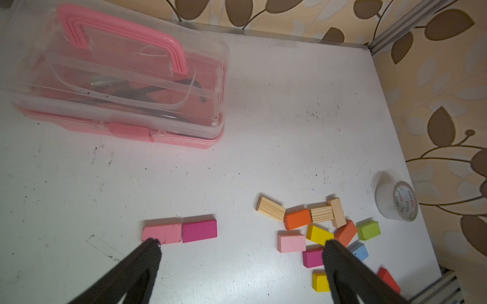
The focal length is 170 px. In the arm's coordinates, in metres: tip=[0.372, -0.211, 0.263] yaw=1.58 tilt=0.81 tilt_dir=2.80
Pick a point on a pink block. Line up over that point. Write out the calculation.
Pink block: at (200, 230)
Where the gripper would land: (197, 217)
Offset right in the picture ≈ 0.004 m
Offset up in the picture ≈ -0.020 m
Picture right, in the arm's axes = (cos(yaw), sin(yaw)) = (cos(1.58), sin(1.58)) = (-0.009, 1.000)
Picture up, in the arm's axes = (-sin(yaw), cos(yaw)) = (-1.000, -0.009)
Move = offset right × picture right + offset up × picture up = 0.004 × (-0.009, 1.000) + (-0.020) × (-1.000, -0.009) = (0.020, 0.004) m
Goal = tip + move = (0.372, -0.211) + (0.020, 0.004) = (0.392, -0.207) m
Distance to move = √(0.020² + 0.004²) = 0.02040 m
Lined up already (within 0.02 m)? 0.02040 ≥ 0.02, so no
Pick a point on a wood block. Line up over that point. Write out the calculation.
Wood block: at (269, 208)
Where the gripper would land: (197, 217)
Offset right in the picture ≈ 0.141 m
Offset up in the picture ≈ 0.014 m
Picture right, in the arm's axes = (cos(yaw), sin(yaw)) = (cos(1.58), sin(1.58)) = (-0.009, 1.000)
Picture up, in the arm's axes = (-sin(yaw), cos(yaw)) = (-1.000, -0.009)
Move = offset right × picture right + offset up × picture up = 0.141 × (-0.009, 1.000) + 0.014 × (-1.000, -0.009) = (-0.015, 0.141) m
Goal = tip + move = (0.372, -0.211) + (-0.015, 0.141) = (0.357, -0.070) m
Distance to move = √((-0.015)² + 0.141²) = 0.142 m
Lined up already (within 0.02 m)? 0.142 ≥ 0.02, so no
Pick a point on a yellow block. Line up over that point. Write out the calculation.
Yellow block: at (318, 235)
Where the gripper would land: (197, 217)
Offset right in the picture ≈ 0.257 m
Offset up in the picture ≈ -0.041 m
Picture right, in the arm's axes = (cos(yaw), sin(yaw)) = (cos(1.58), sin(1.58)) = (-0.009, 1.000)
Picture up, in the arm's axes = (-sin(yaw), cos(yaw)) = (-1.000, -0.009)
Move = offset right × picture right + offset up × picture up = 0.257 × (-0.009, 1.000) + (-0.041) × (-1.000, -0.009) = (0.039, 0.257) m
Goal = tip + move = (0.372, -0.211) + (0.039, 0.257) = (0.411, 0.046) m
Distance to move = √(0.039² + 0.257²) = 0.260 m
Lined up already (within 0.02 m)? 0.260 ≥ 0.02, so no
